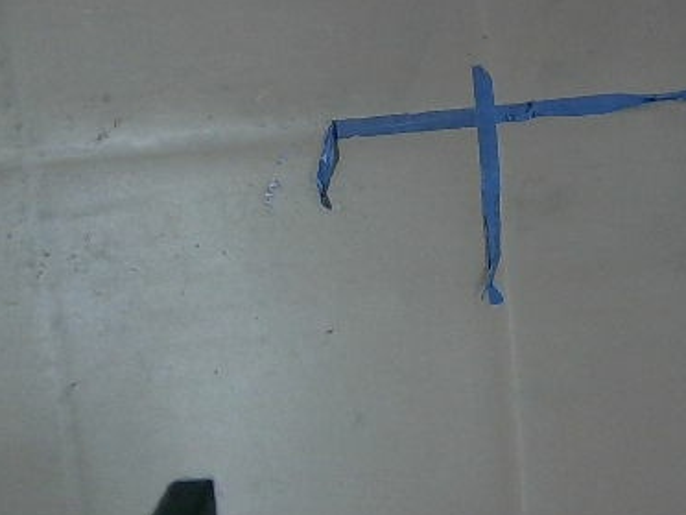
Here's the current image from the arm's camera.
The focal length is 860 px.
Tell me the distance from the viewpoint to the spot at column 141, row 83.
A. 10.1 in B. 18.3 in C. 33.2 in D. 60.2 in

B

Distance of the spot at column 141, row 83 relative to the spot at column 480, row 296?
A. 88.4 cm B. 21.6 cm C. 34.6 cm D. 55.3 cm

B

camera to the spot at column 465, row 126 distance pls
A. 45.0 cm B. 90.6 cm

A

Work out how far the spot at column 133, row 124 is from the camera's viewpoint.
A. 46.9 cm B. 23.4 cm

A

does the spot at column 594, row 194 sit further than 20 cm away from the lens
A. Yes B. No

A

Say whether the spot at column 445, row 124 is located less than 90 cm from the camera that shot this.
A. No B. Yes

B

